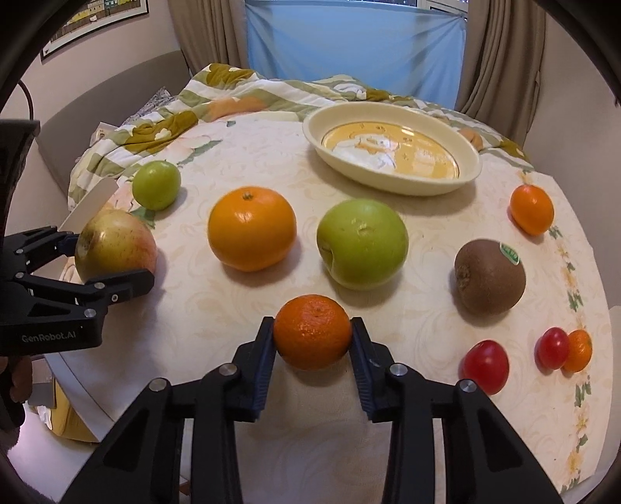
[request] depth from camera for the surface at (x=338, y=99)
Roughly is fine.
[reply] Around 833 millimeters.
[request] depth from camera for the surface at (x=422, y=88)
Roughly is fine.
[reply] Around 1022 millimeters.
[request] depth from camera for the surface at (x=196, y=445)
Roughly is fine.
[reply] Around 42 millimeters.
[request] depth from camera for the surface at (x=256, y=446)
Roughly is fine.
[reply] Around 100 millimeters.
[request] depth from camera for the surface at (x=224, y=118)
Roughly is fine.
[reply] Around 708 millimeters.
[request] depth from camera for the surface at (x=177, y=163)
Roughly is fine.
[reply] Around 264 millimeters.
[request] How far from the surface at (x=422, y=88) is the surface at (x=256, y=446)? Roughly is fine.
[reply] Roughly 1635 millimeters in a straight line.
